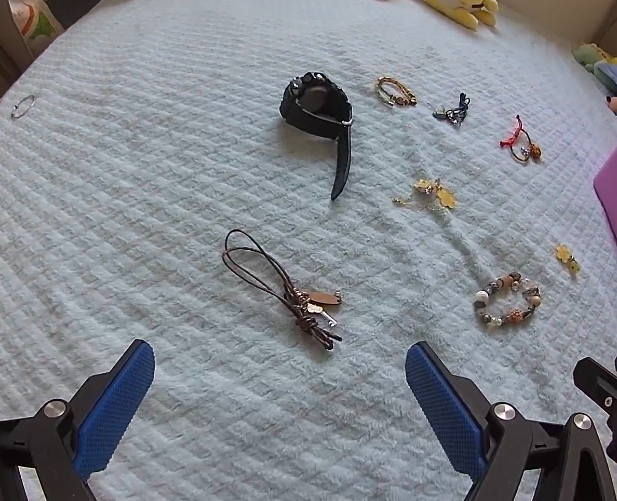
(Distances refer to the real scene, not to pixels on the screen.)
pixel [91, 389] to pixel [456, 146] dist: 355 mm
depth of pixel [456, 146]: 303 mm
farther from camera (pixel [91, 389] vs pixel [521, 396]): Pixel [521, 396]
camera depth of pixel [346, 159]: 270 mm
depth of pixel [495, 230]: 260 mm
